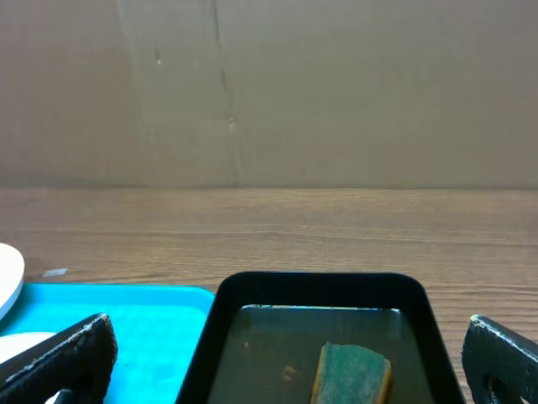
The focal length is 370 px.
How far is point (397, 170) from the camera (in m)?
0.605
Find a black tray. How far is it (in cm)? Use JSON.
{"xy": [281, 312], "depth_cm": 35.7}
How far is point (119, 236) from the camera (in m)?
0.520
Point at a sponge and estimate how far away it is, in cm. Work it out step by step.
Location: (353, 369)
Edges: (317, 372), (389, 380)
Apparent size = sqrt((389 - 317)^2 + (380 - 372)^2) = 72 px
Physical size: about 5.2 cm
Distance from the camera = focal length * physical size / apparent size = 370 * 5.2 / 72 = 26.7 cm
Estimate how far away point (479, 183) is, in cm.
59.8
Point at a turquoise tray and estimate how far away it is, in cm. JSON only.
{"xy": [157, 313], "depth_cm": 36.6}
